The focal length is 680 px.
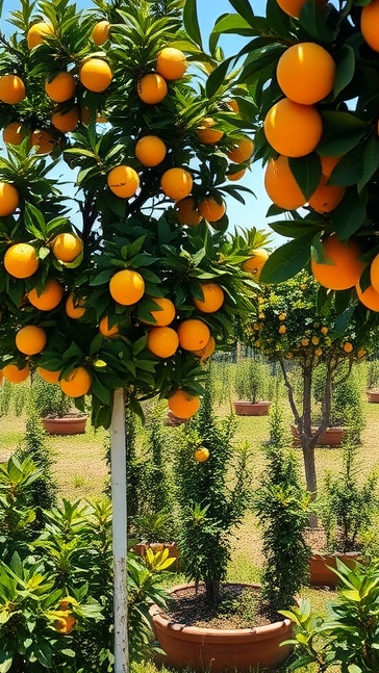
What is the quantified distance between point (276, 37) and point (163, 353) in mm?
1193

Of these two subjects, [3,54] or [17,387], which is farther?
[17,387]

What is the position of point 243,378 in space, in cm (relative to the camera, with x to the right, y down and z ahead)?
(130, 100, 1637)

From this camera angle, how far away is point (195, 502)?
489 cm

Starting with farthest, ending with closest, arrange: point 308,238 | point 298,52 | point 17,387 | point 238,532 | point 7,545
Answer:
point 17,387
point 238,532
point 7,545
point 308,238
point 298,52

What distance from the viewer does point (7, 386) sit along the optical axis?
1553 centimetres

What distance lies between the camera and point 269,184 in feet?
3.20

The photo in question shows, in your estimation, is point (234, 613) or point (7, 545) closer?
point (7, 545)

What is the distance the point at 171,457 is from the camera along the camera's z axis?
754cm

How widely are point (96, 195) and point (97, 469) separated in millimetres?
7433

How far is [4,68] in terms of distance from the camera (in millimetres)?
2427

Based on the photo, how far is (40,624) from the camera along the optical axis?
8.05 feet

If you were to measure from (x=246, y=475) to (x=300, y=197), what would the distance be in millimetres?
4468

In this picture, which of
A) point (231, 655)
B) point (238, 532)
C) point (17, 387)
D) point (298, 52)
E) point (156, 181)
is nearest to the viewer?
point (298, 52)

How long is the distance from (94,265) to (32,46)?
0.83 m

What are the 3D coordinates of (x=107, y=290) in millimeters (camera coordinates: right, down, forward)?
(-235, -134, 1985)

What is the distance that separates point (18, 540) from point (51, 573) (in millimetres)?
232

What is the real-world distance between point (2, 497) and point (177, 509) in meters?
4.25

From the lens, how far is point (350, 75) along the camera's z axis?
0.80 meters

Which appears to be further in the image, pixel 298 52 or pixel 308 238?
pixel 308 238

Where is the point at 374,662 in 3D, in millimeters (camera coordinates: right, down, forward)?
(473, 832, 1744)

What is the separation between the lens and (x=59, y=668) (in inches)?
102

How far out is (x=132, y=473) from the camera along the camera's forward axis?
673 cm
